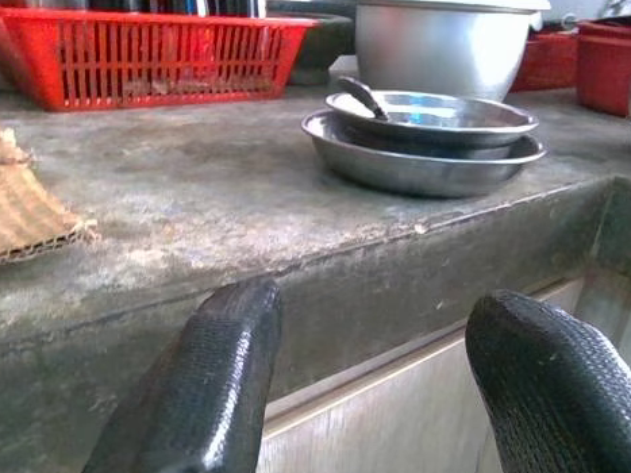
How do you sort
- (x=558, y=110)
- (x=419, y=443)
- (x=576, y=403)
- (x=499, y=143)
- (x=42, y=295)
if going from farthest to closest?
(x=558, y=110)
(x=419, y=443)
(x=499, y=143)
(x=42, y=295)
(x=576, y=403)

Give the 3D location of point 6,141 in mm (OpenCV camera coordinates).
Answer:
(-200, -62, 366)

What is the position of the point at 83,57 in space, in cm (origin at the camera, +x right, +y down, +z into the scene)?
(-20.0, -15.4, 48.6)

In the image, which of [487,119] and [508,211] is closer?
[508,211]

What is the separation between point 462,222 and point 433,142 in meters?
0.05

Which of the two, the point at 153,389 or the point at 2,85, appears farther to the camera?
the point at 2,85

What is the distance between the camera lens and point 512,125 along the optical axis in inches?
15.40

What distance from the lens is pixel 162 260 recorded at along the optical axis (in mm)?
242

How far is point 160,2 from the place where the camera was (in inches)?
22.02

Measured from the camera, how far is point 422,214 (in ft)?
1.03

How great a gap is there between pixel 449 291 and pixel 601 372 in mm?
276

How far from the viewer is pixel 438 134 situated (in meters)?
0.32

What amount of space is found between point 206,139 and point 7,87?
0.27 meters

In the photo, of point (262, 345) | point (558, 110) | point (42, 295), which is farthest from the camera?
point (558, 110)

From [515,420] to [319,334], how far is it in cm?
20.4

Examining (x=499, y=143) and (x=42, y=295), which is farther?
(x=499, y=143)

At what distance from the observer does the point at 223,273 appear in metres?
0.23

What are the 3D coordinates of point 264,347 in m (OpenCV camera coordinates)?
(-0.008, 0.017, 0.084)

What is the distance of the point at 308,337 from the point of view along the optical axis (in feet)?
0.90

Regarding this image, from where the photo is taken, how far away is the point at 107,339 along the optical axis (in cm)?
20.6

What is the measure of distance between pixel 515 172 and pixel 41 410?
11.07 inches

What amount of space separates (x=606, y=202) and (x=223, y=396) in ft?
1.45

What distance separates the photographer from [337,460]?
33.1cm
